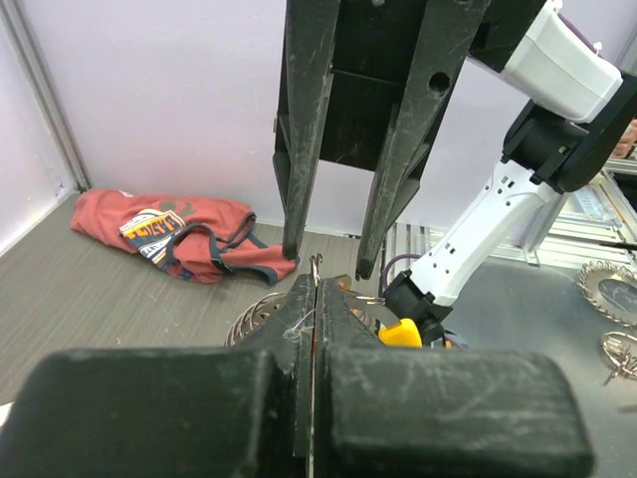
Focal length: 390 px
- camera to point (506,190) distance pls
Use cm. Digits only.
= 45.4
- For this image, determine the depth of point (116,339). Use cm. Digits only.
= 60.5
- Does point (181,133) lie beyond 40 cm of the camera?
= yep
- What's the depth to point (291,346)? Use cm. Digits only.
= 8.2
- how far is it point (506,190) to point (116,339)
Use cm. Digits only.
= 59.5
